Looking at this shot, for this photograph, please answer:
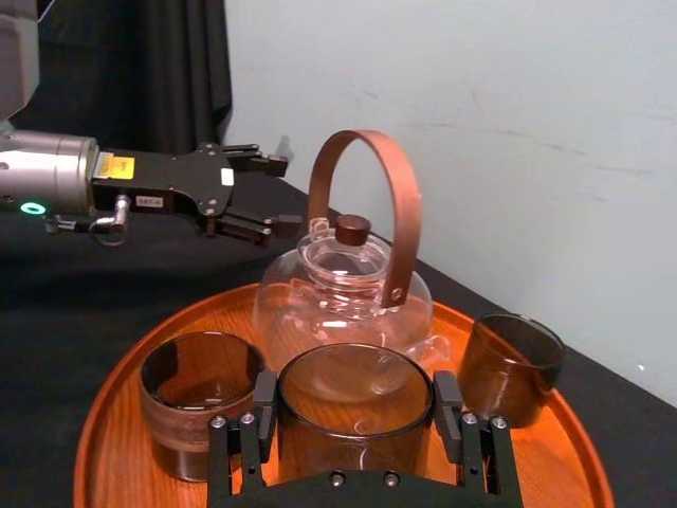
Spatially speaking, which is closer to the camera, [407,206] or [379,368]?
[379,368]

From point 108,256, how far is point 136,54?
0.613m

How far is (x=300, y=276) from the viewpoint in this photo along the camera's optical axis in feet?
0.997

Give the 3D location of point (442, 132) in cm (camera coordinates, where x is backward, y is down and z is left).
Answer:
(-50.4, -15.5, -12.3)

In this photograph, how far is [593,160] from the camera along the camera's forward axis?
0.377 metres

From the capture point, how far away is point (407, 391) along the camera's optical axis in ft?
0.618

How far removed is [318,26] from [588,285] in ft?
1.777

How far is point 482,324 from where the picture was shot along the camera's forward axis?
1.065ft

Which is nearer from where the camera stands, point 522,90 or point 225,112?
point 522,90

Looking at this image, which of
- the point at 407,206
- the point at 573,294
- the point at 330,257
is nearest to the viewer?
the point at 407,206

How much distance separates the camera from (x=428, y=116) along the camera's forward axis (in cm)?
51.6

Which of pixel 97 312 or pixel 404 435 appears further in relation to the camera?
pixel 97 312

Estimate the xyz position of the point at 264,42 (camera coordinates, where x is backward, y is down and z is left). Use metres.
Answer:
(-0.789, -0.415, 0.145)

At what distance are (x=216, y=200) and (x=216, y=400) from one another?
0.472 feet

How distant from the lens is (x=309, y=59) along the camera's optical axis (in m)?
0.686

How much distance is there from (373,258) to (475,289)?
0.244m

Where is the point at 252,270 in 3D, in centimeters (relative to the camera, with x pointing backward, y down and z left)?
(-48.1, 1.1, 10.2)

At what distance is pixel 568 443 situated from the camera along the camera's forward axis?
0.294 metres

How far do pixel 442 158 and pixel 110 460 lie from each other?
446 mm

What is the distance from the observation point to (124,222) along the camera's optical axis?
284mm

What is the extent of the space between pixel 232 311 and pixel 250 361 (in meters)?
0.136

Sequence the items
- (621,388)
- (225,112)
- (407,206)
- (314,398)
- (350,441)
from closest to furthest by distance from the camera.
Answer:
1. (350,441)
2. (314,398)
3. (407,206)
4. (621,388)
5. (225,112)

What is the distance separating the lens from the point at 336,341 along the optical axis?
28.1 cm
